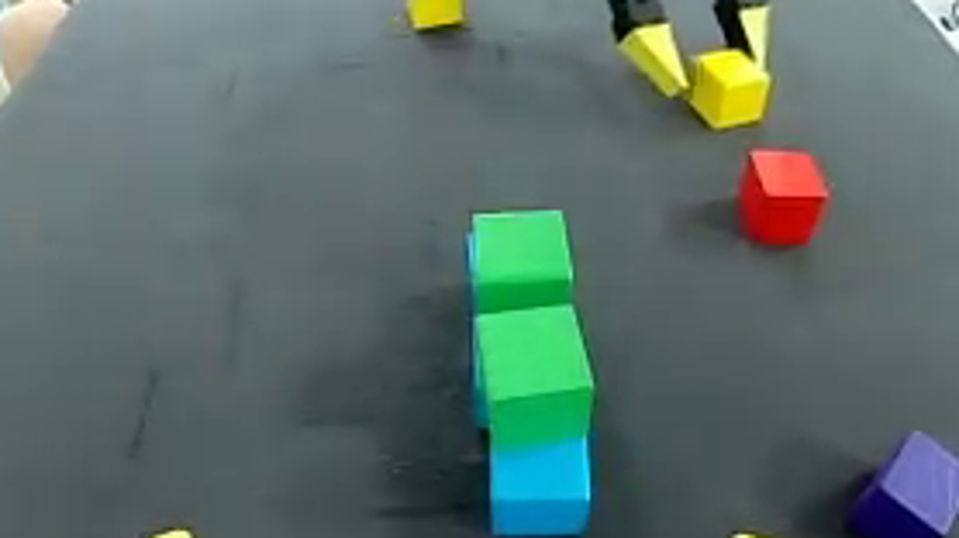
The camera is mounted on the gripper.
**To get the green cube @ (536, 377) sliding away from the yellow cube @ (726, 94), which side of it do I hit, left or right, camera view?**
right

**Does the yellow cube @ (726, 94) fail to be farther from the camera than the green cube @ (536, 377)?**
no

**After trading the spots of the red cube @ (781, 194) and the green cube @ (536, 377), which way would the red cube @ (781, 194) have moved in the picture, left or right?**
left

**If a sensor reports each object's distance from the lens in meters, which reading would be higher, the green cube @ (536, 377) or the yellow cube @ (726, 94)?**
the yellow cube

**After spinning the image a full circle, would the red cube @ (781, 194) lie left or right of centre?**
right

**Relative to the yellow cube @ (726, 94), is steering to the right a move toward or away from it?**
toward

